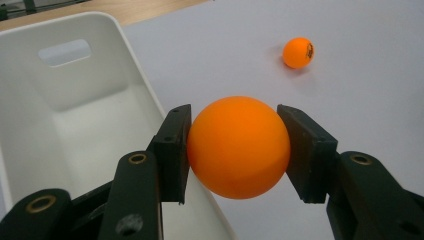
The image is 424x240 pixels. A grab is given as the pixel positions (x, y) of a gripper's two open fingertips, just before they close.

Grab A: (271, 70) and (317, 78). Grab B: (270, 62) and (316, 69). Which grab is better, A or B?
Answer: B

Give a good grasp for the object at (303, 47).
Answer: [[268, 57], [315, 61]]

